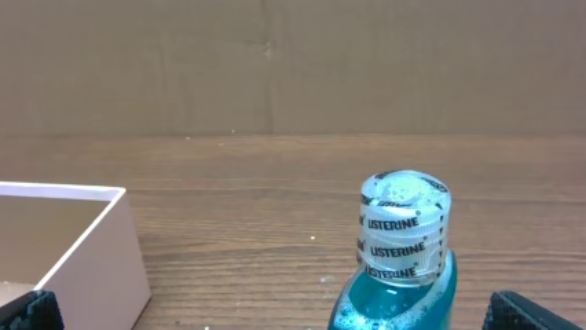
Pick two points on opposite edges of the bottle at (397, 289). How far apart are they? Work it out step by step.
Physical size ≈ 4.1 cm
Endpoints: (348, 281), (453, 299)
Apparent size = sqrt((453 - 348)^2 + (299 - 281)^2) = 107 px
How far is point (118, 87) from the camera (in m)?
0.639
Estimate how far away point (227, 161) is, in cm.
57.3
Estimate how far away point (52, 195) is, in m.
0.334
